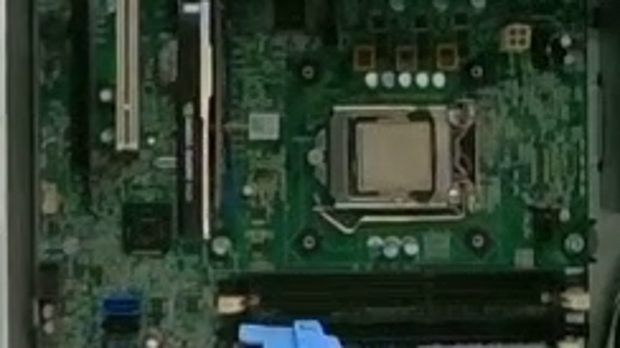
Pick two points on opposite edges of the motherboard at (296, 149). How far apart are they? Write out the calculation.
Actual size ≈ 24.3 cm
Edge pixels: (39, 149), (588, 149)
Size in the image = 588 - 39 = 549 px
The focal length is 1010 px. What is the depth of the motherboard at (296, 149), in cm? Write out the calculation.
Distance from the camera = focal length · actual size / size in the image = 1010 · 24.3 / 549 = 44.7 cm
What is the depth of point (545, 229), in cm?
44.3
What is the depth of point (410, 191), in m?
0.441
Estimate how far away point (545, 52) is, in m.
0.442
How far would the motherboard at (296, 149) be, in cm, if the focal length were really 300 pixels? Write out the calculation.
Distance from the camera = focal length · actual size / size in the image = 300 · 24.3 / 549 = 13.3 cm
